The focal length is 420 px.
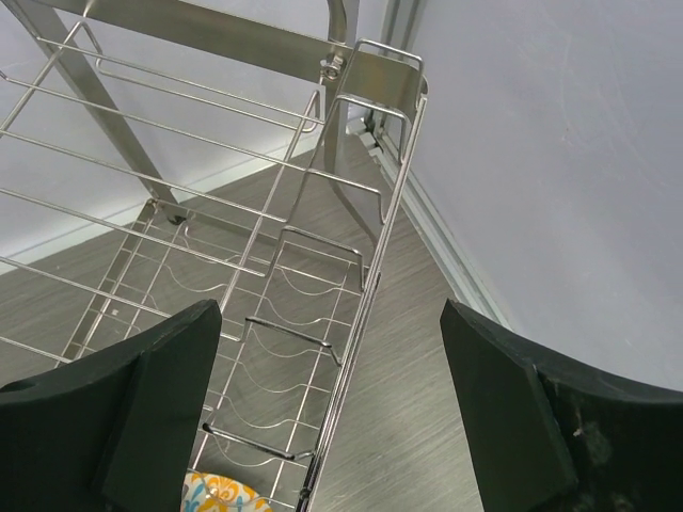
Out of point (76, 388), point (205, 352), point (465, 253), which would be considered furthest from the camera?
point (465, 253)

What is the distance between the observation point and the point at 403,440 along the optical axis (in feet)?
1.57

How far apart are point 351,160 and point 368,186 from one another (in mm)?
48

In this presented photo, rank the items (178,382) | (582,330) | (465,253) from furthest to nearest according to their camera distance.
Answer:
(465,253) > (582,330) > (178,382)

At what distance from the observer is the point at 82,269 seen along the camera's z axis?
1.705 ft

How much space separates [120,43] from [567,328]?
53.7 centimetres

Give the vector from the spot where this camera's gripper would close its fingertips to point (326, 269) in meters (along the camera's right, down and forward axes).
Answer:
(-0.010, -0.007, 0.393)

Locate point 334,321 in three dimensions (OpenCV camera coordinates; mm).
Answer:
(-2, 75, 518)

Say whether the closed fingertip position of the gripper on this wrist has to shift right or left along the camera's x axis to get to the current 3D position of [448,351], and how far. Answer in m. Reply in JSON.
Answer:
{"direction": "right", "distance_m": 0.041}

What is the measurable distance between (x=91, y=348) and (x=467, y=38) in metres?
0.54

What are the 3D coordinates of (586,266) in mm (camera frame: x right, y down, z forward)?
(247, 5, 410)

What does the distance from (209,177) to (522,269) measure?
427 mm

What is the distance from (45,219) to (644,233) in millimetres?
631

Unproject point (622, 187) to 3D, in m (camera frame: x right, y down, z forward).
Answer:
(0.234, -0.060, 0.338)

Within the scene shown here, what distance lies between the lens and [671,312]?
34.6 centimetres

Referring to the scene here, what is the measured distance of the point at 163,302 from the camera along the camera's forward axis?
513 millimetres

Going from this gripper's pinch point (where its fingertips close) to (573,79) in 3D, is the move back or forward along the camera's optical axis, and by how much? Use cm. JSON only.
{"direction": "forward", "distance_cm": 18.7}

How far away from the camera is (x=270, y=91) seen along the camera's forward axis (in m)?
0.50

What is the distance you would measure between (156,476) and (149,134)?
45.1 centimetres

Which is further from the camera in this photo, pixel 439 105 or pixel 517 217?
pixel 439 105

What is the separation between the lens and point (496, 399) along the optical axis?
100mm

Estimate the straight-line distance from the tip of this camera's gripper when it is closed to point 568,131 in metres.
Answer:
0.32

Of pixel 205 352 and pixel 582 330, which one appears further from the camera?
pixel 582 330

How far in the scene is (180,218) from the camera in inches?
21.71

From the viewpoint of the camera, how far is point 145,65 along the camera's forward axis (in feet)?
1.28

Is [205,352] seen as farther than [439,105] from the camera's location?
No

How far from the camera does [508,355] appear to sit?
0.305 feet
